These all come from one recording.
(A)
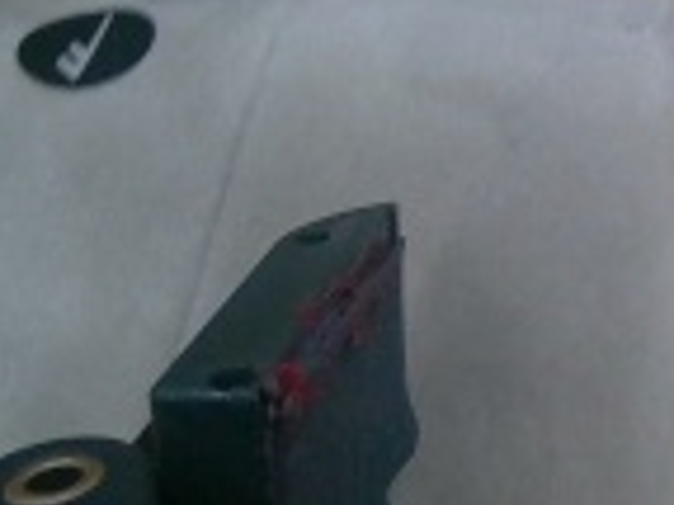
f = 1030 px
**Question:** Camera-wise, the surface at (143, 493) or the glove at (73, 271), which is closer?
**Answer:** The surface at (143, 493).

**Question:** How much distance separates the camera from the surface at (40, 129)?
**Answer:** Approx. 13.6 cm.

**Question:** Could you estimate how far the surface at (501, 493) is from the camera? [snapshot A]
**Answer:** Approx. 10.0 cm.

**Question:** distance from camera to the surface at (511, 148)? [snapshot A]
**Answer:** Approx. 12.2 cm.

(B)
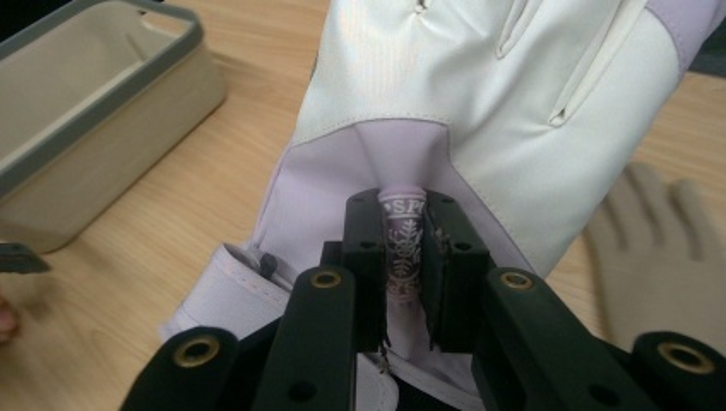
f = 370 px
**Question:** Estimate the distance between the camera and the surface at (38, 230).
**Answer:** Approx. 30.8 cm.

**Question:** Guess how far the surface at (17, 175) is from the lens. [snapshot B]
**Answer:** Approx. 27.6 cm.

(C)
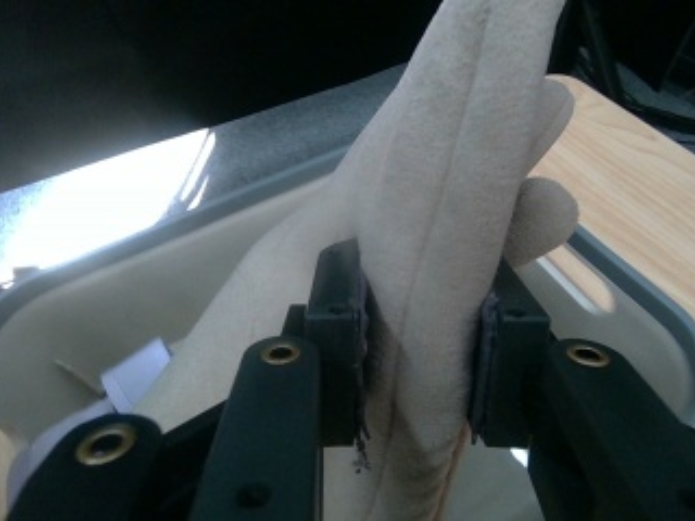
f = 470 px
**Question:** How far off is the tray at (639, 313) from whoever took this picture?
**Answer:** Approx. 19.3 cm.

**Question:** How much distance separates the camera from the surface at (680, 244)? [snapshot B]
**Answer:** Approx. 24.5 cm.

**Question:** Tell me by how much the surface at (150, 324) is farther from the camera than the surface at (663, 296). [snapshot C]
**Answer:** Approx. 7.0 cm.

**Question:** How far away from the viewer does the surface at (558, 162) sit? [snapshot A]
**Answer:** Approx. 12.0 cm.

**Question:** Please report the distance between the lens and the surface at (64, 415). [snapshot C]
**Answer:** Approx. 23.5 cm.

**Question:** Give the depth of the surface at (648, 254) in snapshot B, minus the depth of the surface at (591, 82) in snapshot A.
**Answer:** 11.6 cm.

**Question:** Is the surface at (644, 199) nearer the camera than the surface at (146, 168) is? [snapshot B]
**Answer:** Yes.

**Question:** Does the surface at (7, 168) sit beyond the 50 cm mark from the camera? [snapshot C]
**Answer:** Yes.

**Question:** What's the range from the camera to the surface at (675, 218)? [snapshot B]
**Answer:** Approx. 25.5 cm.

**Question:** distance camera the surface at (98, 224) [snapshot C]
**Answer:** Approx. 117.1 cm.

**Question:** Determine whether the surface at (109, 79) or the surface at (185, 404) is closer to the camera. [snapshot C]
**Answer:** The surface at (185, 404).

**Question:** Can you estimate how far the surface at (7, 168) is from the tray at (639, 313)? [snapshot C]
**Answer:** Approx. 122.8 cm.

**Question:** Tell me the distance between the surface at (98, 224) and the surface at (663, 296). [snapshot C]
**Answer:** Approx. 123.5 cm.

